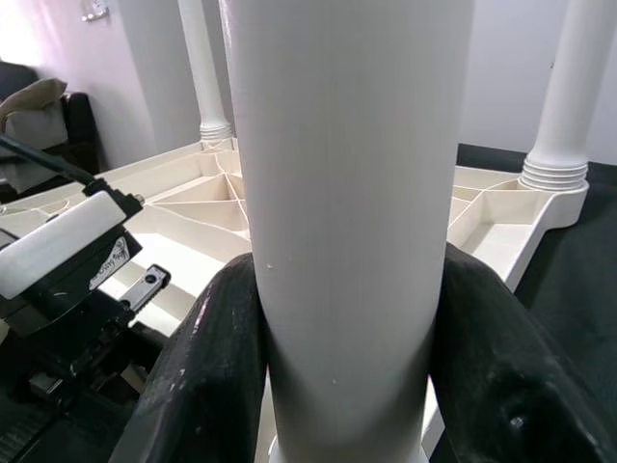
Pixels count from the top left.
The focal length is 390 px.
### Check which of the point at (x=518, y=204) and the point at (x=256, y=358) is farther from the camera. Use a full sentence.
Of the pair the point at (x=518, y=204) and the point at (x=256, y=358), the one farther out is the point at (x=518, y=204).

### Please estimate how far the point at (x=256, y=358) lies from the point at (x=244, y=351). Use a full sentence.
The point at (x=244, y=351) lies at a distance from the point at (x=256, y=358) of about 0.6 centimetres.

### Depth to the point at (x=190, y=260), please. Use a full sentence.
The point at (x=190, y=260) lies at roughly 32.7 centimetres from the camera.

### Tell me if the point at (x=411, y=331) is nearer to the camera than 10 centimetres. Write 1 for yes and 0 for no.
1

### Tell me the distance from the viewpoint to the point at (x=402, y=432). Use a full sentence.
From the look of it, the point at (x=402, y=432) is 7.2 centimetres from the camera.

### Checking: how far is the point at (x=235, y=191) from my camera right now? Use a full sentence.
The photo places the point at (x=235, y=191) at a depth of 43.6 centimetres.

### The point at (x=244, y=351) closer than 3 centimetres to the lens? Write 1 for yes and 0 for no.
0

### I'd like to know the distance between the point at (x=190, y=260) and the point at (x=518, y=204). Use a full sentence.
Taking depth into account, the point at (x=190, y=260) and the point at (x=518, y=204) are 27.9 centimetres apart.

